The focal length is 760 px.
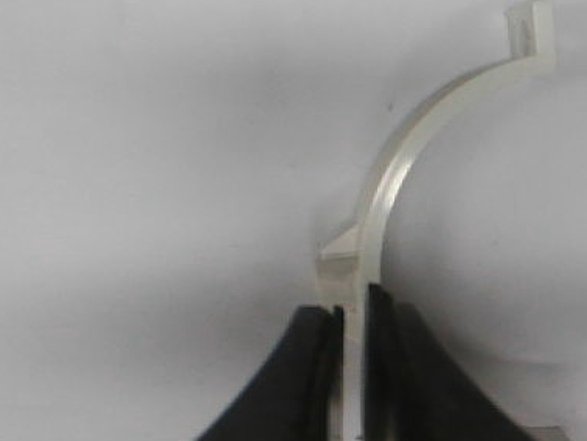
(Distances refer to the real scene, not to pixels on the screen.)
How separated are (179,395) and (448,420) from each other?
0.507 ft

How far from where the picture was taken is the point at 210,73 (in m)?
0.220

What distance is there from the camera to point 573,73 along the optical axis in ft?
0.735

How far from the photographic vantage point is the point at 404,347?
113 millimetres

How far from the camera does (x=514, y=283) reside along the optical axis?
232 mm

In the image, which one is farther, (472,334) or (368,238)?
(472,334)

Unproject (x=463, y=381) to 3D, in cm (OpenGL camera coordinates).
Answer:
(2.2, -2.1, -10.0)

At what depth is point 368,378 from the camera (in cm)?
13.0

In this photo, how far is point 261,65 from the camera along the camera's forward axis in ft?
0.721

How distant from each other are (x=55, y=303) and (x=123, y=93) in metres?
0.063

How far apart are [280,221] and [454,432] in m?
0.144

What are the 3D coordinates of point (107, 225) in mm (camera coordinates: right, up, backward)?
(-53, -1, -224)

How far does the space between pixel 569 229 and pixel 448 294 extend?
0.141 feet

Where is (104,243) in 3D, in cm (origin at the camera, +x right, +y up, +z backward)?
(-5.4, -0.6, -22.5)

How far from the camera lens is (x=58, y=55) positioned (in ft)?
0.712

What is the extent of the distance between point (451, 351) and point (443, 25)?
99mm

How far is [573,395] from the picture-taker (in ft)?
0.779

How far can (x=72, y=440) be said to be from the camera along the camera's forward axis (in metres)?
0.232

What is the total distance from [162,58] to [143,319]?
0.248ft
